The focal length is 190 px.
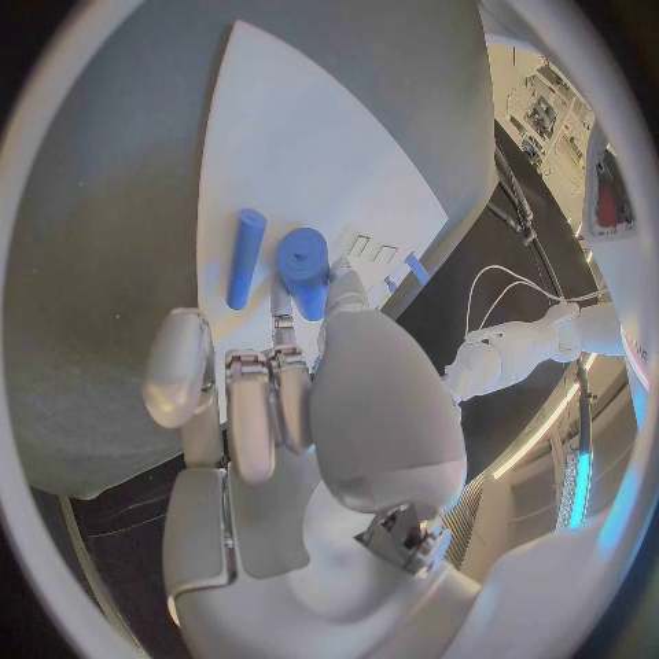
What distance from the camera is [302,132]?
0.068 metres

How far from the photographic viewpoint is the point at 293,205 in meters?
0.097

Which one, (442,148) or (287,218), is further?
(442,148)

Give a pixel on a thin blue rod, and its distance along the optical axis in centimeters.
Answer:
(245,257), 8.5 centimeters

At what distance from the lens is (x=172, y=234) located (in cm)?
6.6

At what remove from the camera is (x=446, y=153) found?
0.455ft

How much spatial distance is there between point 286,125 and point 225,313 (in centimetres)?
10.4

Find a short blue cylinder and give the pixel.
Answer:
[302,271]

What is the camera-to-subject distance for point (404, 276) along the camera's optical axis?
347 millimetres

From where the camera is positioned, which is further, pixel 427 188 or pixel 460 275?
pixel 460 275

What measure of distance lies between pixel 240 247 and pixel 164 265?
0.043 m

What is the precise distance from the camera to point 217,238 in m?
0.082

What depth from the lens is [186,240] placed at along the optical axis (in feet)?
0.242

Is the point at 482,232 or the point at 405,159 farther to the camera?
the point at 482,232

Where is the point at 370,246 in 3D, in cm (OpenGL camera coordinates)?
(4.1, 5.9, -15.6)

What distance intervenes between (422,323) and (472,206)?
0.499 m

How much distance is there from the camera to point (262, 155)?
67 millimetres

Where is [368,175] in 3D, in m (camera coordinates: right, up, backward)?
(0.031, 0.086, -0.110)

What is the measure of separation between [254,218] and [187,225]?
0.111 ft
